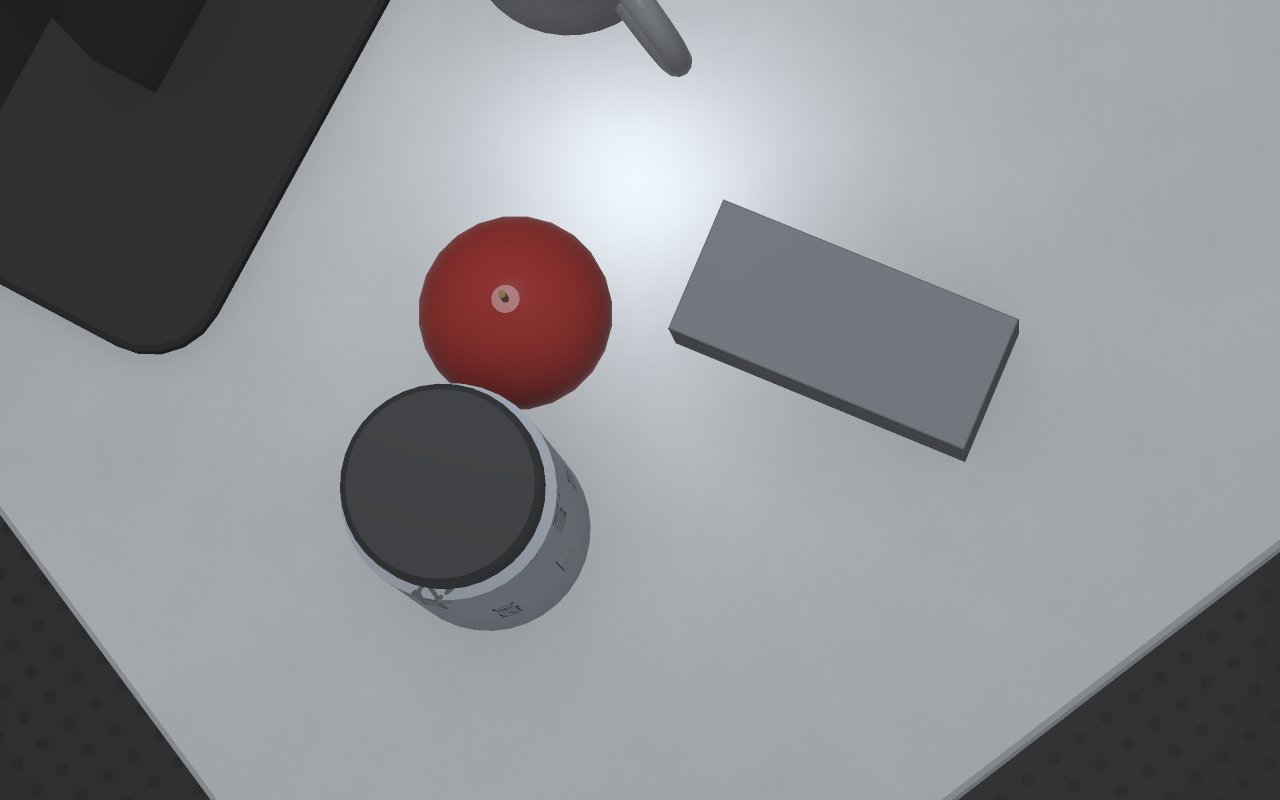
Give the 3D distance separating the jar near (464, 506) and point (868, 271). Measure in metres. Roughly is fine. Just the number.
0.2
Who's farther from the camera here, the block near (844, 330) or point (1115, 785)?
point (1115, 785)
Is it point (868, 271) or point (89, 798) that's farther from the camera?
point (89, 798)
